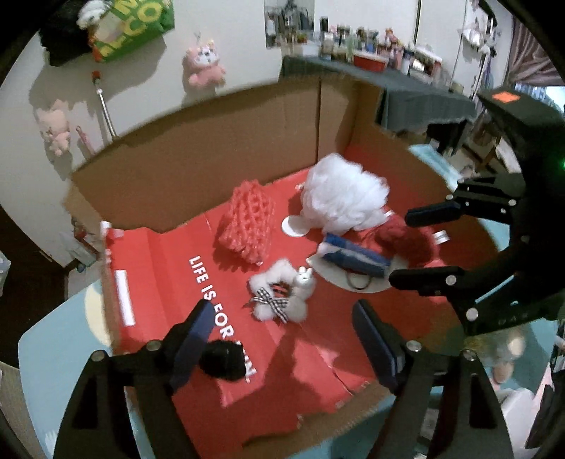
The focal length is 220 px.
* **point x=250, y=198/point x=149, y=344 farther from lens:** point x=250, y=198
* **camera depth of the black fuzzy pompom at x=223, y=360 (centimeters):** 14.3
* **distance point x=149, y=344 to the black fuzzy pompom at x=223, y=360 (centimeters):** 8.7
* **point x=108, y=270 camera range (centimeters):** 15.0
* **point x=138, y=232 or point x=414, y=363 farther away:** point x=138, y=232
